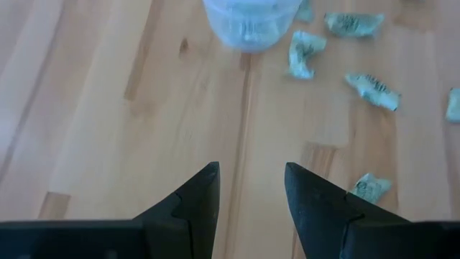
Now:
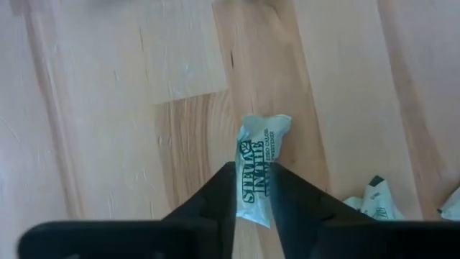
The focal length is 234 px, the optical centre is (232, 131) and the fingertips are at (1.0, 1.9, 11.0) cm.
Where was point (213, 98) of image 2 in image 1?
[337, 152]
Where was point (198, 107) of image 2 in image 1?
[327, 156]
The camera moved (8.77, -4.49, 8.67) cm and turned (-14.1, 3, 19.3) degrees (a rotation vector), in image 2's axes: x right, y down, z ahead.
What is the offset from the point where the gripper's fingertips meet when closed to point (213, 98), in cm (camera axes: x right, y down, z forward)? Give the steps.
In image 1: (337, 152)
Lens distortion: small
With the camera's turn undone = (337, 152) rotated by (14.1, -3, -19.3) degrees = (317, 61)
Parallax in x = 317 - 213 = 104 px
Pixels from centre = 317 - 232 = 85 px
Depth = (focal length * move right - pixels from centre * move ahead) / parallax = (234 * 8.77 - 85 * 8.67) / 104 = (2052.18 - 736.95) / 104 = 1315.23 / 104 = 12.6 cm
Right of the camera = (x - centre x) * depth / focal length = (213 - 232) * 12.6 / 234 = -1.0 cm
Down from the camera = (y - centre y) * depth / focal length = (98 - 131) * 12.6 / 234 = -1.8 cm
From the fingertips = (right, down, depth) - fingertips = (-1.0, -1.8, 12.6) - (1.0, 1.9, 11.0) = (-2.0, -3.7, 1.6) cm
Between the fingers? no
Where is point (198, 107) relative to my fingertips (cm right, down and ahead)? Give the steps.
In image 1: (327, 156)
Lens distortion: small
With the camera's turn undone = (327, 156) rotated by (14.1, -3, -19.3) degrees = (308, 68)
Parallax in x = 308 - 198 = 110 px
Pixels from centre = 308 - 232 = 76 px
Depth = (focal length * move right - pixels from centre * move ahead) / parallax = (234 * 8.77 - 76 * 8.67) / 110 = (2052.18 - 658.92) / 110 = 1393.26 / 110 = 12.7 cm
Right of the camera = (x - centre x) * depth / focal length = (198 - 232) * 12.7 / 234 = -1.8 cm
Down from the camera = (y - centre y) * depth / focal length = (107 - 131) * 12.7 / 234 = -1.3 cm
From the fingertips = (right, down, depth) - fingertips = (-1.8, -1.3, 12.7) - (1.0, 1.9, 11.0) = (-2.8, -3.2, 1.7) cm
Between the fingers? no
